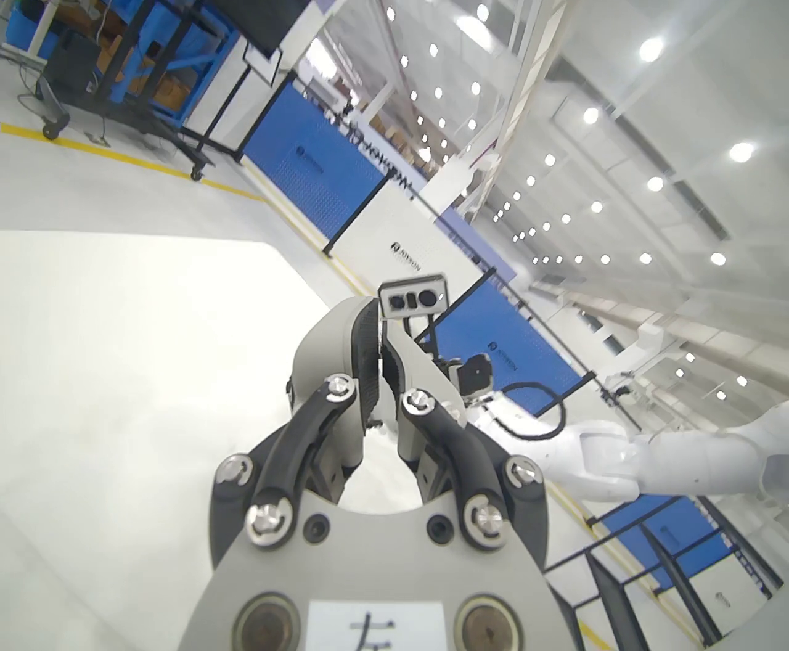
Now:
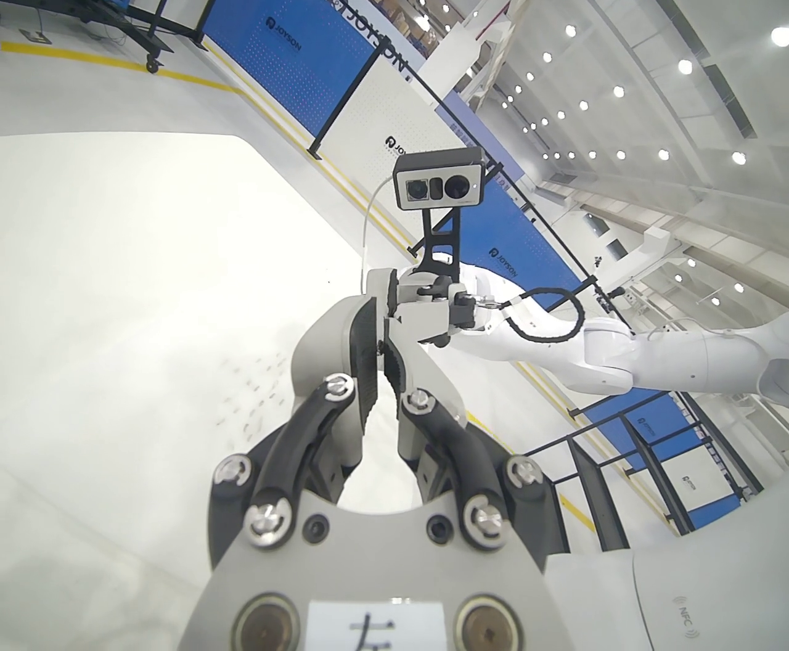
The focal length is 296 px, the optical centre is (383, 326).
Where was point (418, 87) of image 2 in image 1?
[419, 204]
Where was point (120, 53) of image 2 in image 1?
[169, 162]
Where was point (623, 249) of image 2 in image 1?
[620, 345]
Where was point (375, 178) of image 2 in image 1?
[380, 275]
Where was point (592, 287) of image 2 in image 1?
[592, 382]
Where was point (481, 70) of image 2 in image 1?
[474, 191]
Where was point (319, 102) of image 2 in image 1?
[335, 214]
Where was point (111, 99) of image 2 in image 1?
[155, 199]
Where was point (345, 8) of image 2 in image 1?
[360, 143]
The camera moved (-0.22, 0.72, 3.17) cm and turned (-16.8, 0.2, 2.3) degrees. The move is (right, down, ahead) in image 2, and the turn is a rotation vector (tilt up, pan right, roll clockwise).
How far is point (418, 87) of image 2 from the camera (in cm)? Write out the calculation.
Same point in image 1: (419, 204)
Lens distortion: too large to triangulate
Depth by eye ≈ 251.2 cm
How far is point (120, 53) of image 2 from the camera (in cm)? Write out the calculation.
Same point in image 1: (169, 162)
Lens distortion: too large to triangulate
Depth by eye ≈ 160.7 cm
